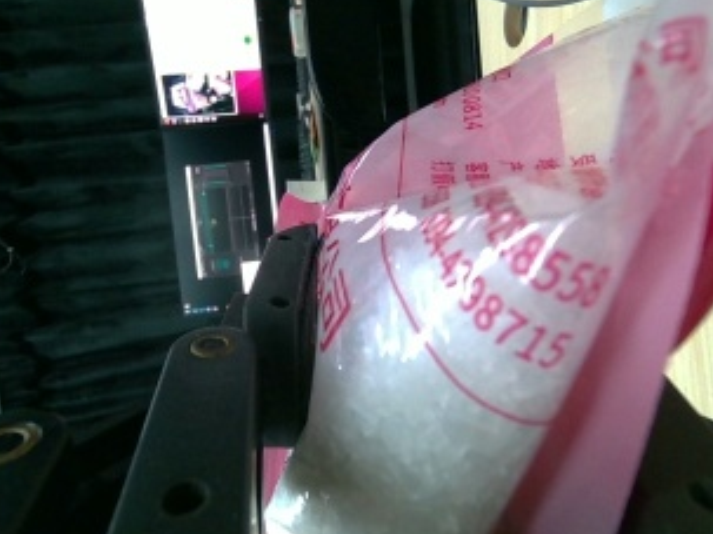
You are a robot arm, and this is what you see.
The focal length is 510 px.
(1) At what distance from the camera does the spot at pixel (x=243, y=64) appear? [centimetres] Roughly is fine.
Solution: Approx. 201 cm
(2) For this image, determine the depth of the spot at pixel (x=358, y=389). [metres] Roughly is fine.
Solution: Approx. 0.07 m
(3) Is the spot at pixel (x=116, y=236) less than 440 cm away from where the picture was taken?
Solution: Yep
